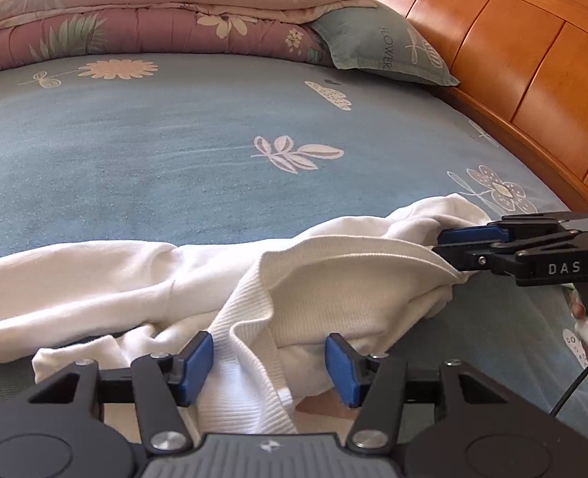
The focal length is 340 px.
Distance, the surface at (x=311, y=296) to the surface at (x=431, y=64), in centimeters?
around 94.8cm
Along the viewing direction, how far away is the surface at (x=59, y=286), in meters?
around 0.164m
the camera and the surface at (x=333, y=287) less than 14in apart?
yep
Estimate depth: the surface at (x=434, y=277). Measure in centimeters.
around 19.0cm
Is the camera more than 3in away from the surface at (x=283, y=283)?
yep
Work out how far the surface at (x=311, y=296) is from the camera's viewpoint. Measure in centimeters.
around 16.9cm
